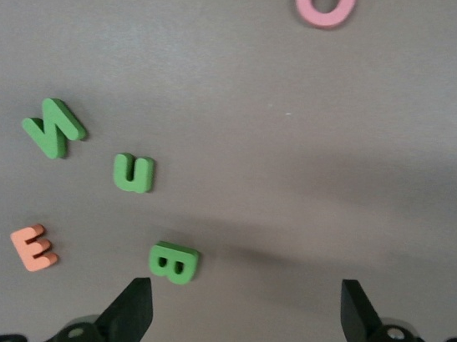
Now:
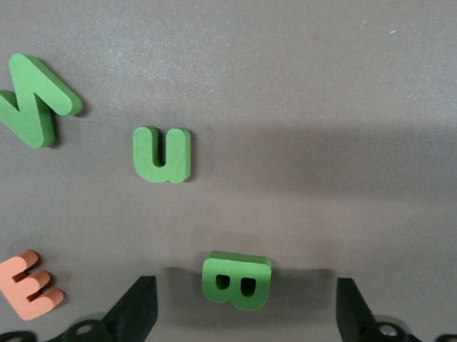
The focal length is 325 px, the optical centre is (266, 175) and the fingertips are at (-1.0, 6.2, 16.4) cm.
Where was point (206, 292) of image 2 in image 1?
[151, 267]
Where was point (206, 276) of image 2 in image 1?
[152, 257]
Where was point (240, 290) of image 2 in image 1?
[173, 269]
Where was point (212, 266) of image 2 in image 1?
[156, 250]
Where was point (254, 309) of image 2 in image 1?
[182, 283]
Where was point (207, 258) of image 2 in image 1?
[154, 244]
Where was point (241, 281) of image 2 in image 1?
[174, 263]
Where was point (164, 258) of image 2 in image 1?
[128, 241]
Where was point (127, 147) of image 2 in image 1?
[110, 164]
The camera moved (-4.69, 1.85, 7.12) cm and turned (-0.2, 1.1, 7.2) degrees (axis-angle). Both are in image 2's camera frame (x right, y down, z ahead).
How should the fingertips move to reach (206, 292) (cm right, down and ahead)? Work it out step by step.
Same point in image 1: (151, 267)
Lens distortion: small
With the camera's turn undone = (151, 267) rotated by (0.2, -1.1, -7.2) degrees = (157, 281)
Parallax in x = 157 − 206 = -49 px
Pixels from centre = 157 − 266 = -109 px
Depth = (focal length × move right − pixels from centre × move ahead) ÷ parallax = (325 × (-4.69) − (-109) × 7.12) ÷ (-49) = (-1524.25 − (-776.08)) ÷ (-49) = -748.17 ÷ (-49) = 15.3 cm
Right of the camera = (x − centre x) × depth ÷ focal length = (206 − 266) × 15.3 ÷ 325 = -2.8 cm
Down from the camera = (y − centre y) × depth ÷ focal length = (292 − 175) × 15.3 ÷ 325 = 5.5 cm
From the fingertips = (right, down, depth) − fingertips = (-2.8, 5.5, 15.3) − (-1.0, 6.2, 16.4) = (-1.8, -0.7, -1.1) cm
Between the fingers? yes
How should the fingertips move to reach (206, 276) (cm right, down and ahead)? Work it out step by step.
Same point in image 1: (152, 257)
Lens distortion: small
With the camera's turn undone = (152, 257) rotated by (0.2, -1.1, -7.2) degrees = (156, 270)
Parallax in x = 156 − 206 = -50 px
Pixels from centre = 156 − 266 = -110 px
Depth = (focal length × move right − pixels from centre × move ahead) ÷ parallax = (325 × (-4.69) − (-110) × 7.12) ÷ (-50) = (-1524.25 − (-783.2)) ÷ (-50) = -741.05 ÷ (-50) = 14.8 cm
Right of the camera = (x − centre x) × depth ÷ focal length = (206 − 266) × 14.8 ÷ 325 = -2.7 cm
Down from the camera = (y − centre y) × depth ÷ focal length = (276 − 175) × 14.8 ÷ 325 = 4.6 cm
From the fingertips = (right, down, depth) − fingertips = (-2.7, 4.6, 14.8) − (-1.0, 6.2, 16.4) = (-1.7, -1.6, -1.6) cm
Between the fingers? maybe
